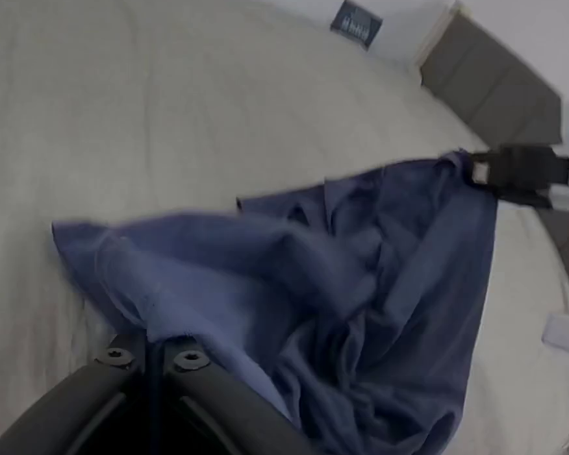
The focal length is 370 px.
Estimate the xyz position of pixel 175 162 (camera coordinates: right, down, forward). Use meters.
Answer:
(-0.095, -0.057, 0.311)

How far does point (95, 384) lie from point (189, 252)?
0.169 m

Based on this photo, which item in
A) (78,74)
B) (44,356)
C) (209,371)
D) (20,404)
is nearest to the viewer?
(209,371)

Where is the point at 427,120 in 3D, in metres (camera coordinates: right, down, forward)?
(0.373, -0.248, 0.885)

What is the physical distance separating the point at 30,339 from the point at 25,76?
0.245 meters

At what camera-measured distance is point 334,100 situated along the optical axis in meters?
0.617

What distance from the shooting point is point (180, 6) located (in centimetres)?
56.2

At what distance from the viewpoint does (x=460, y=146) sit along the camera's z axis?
0.896m

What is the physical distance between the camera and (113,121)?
0.294m

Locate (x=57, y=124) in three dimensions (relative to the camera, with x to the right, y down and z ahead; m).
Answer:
(-0.184, -0.084, 0.254)

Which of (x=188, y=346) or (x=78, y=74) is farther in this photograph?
(x=78, y=74)

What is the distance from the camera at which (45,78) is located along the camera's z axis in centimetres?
27.1

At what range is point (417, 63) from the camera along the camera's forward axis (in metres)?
1.217

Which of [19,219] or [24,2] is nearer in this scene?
[19,219]

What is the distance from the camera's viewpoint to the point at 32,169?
219 millimetres

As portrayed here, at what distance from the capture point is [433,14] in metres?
1.169

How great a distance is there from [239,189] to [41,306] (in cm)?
20.6

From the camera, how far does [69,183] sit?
0.766ft

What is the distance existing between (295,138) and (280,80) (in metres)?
0.146

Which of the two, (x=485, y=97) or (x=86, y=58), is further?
(x=485, y=97)

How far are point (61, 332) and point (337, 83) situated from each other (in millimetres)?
653

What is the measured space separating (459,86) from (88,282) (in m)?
1.187

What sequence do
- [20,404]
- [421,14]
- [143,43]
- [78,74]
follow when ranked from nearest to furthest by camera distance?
1. [20,404]
2. [78,74]
3. [143,43]
4. [421,14]
